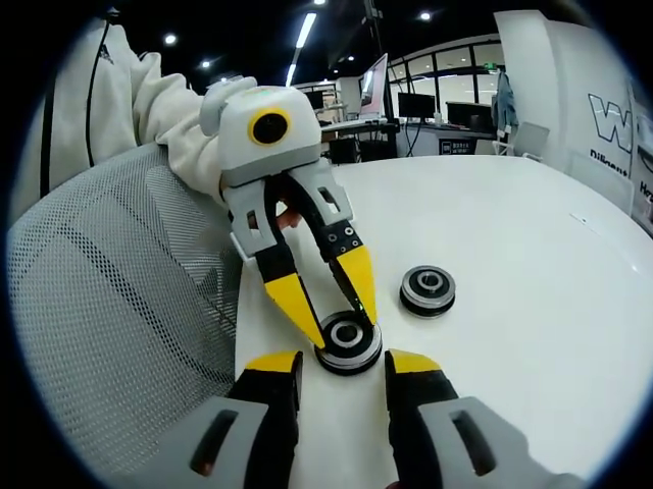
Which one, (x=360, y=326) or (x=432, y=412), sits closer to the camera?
(x=432, y=412)

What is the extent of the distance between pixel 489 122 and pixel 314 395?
267.5 centimetres

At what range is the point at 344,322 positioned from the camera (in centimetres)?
13.1

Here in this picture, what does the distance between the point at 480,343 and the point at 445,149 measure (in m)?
2.159

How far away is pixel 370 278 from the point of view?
5.01 inches

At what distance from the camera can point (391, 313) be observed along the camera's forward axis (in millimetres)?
154

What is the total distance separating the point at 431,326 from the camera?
0.138 metres

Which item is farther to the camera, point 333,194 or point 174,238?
point 174,238

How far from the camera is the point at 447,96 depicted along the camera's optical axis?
2645 millimetres

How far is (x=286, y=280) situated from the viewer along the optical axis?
121mm

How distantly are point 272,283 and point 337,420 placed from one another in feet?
0.293

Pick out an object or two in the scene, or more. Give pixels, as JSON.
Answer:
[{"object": "grey mesh chair", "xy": [113, 307]}]

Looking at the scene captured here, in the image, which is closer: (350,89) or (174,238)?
(174,238)

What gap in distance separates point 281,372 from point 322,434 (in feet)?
0.166

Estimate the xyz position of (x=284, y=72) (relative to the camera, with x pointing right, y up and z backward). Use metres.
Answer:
(-1.095, 3.877, -3.426)

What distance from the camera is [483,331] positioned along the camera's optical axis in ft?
0.402

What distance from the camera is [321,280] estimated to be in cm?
19.6

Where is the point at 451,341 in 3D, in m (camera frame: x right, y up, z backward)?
(0.081, -0.063, -0.124)
